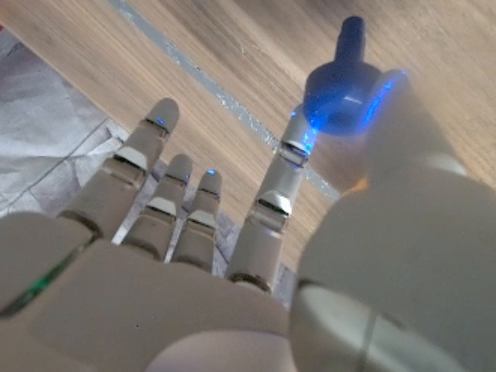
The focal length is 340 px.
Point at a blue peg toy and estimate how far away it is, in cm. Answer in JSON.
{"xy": [346, 81], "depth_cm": 13.0}
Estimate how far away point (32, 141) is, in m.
0.466
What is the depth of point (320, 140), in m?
0.259
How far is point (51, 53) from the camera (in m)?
0.434
